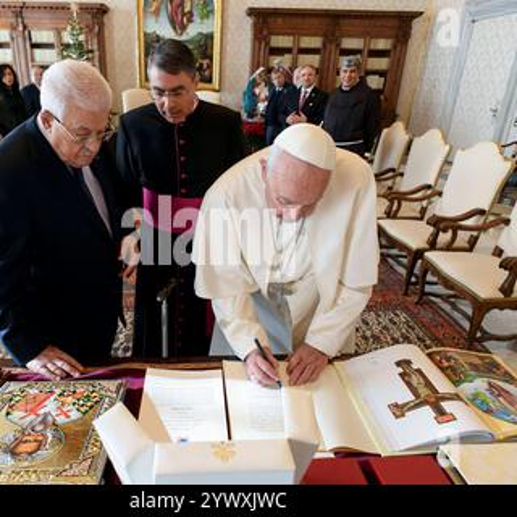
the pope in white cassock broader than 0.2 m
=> Yes.
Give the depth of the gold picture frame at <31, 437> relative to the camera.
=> Roughly 0.909 m.
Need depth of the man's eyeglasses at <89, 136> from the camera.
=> The camera is 1.137 m from the man's eyeglasses at <89, 136>.
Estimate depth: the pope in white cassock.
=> The camera is 1.419 m from the pope in white cassock.
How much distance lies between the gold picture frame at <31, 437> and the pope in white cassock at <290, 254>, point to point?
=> Around 0.816 m, point to point.
